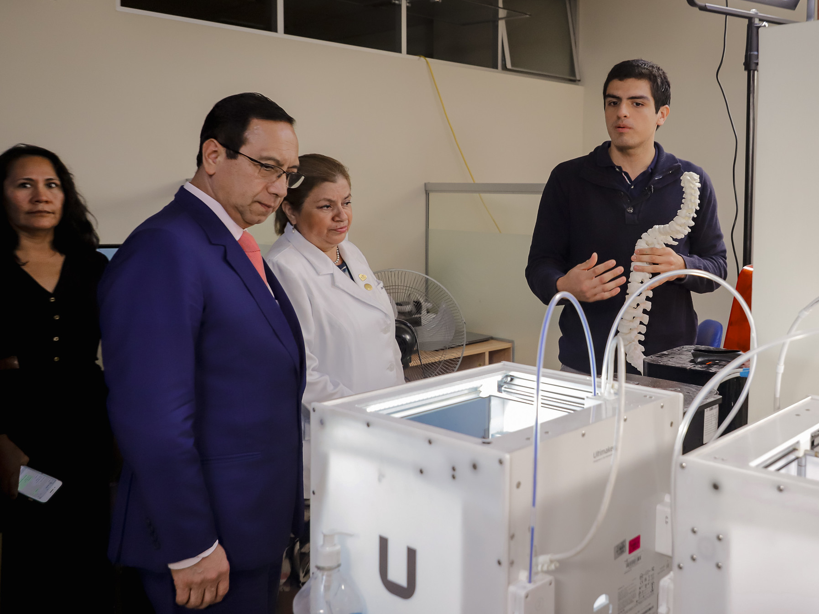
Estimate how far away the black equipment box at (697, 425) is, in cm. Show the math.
Edges: (628, 373), (690, 451)
Actual size ≈ 17.2 cm
Size in pixels = sqrt((690 - 628)^2 + (451 - 373)^2) = 100 px
Focal length ≈ 720 px
Depth = focal length * actual size / size in pixels = 720 * 17.2 / 100 = 123.8 cm
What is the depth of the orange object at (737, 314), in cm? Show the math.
Edges: (745, 265), (742, 351)
Actual size ≈ 19.9 cm
Size in pixels = sqrt((745 - 742)^2 + (351 - 265)^2) = 86 px
Depth = focal length * actual size / size in pixels = 720 * 19.9 / 86 = 166.6 cm
